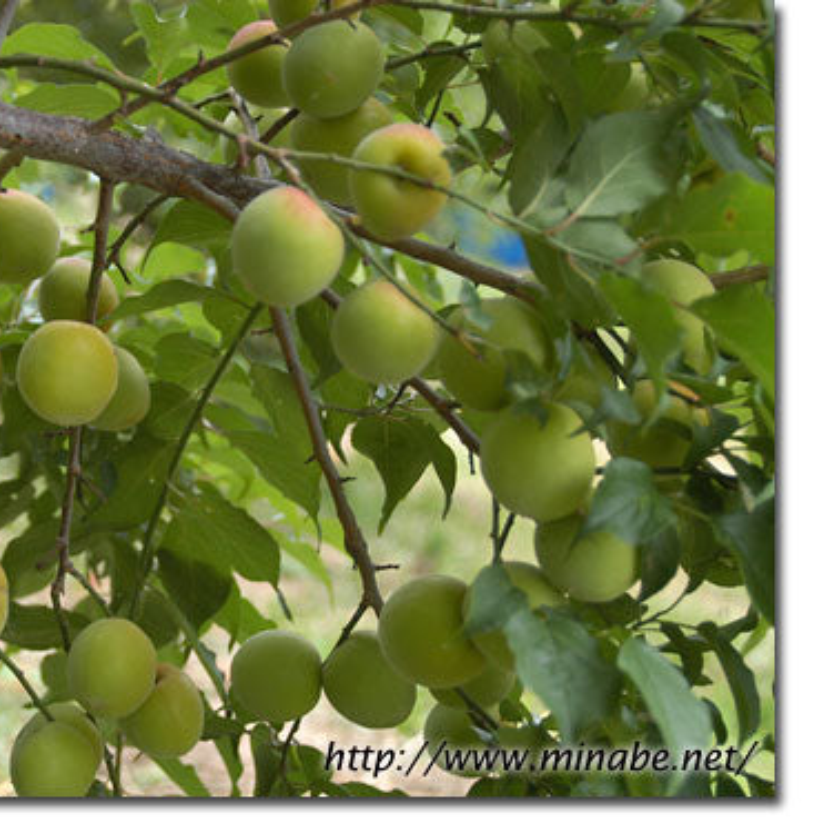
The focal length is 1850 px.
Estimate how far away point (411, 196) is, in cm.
61.8
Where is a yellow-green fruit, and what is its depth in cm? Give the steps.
Pixel: (285, 247)
Endpoints: (271, 189), (298, 302)
Size in pixels = √((298 - 271)² + (302 - 189)²) = 116 px
Actual size ≈ 3.9 cm
Depth = focal length · actual size / size in pixels = 1850 · 3.9 / 116 = 62.2 cm
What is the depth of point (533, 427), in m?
0.625
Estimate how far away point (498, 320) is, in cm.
64.2
